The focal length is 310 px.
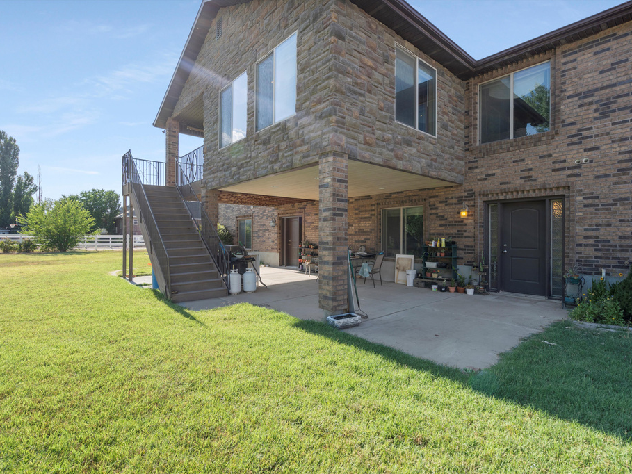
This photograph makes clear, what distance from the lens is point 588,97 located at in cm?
621

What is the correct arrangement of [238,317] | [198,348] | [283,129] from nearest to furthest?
[198,348], [238,317], [283,129]

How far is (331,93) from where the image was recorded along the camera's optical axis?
5253mm

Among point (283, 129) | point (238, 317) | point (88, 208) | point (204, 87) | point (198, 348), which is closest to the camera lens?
point (198, 348)

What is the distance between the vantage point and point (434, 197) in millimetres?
8891

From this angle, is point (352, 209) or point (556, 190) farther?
point (352, 209)

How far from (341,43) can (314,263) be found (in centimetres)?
815

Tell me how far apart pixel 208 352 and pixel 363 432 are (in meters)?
2.34

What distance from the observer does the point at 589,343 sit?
156 inches

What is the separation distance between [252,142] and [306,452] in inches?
273

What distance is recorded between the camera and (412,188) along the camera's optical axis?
921 centimetres

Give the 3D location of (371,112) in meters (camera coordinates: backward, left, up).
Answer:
(-5.83, -1.07, 2.39)

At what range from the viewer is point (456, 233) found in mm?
8307

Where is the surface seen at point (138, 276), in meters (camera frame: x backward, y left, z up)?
(-11.11, 6.18, -1.40)

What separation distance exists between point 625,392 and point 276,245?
1332cm

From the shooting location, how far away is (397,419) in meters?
2.39

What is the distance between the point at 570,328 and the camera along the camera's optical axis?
15.4 ft

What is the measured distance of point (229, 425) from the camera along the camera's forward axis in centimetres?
238

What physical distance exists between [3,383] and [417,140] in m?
7.42

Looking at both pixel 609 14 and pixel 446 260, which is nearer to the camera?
pixel 609 14

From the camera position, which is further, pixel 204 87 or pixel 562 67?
pixel 204 87

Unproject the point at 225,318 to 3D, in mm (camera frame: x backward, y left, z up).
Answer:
(-5465, 1568, -1426)

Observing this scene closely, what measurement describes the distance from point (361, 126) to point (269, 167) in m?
2.37
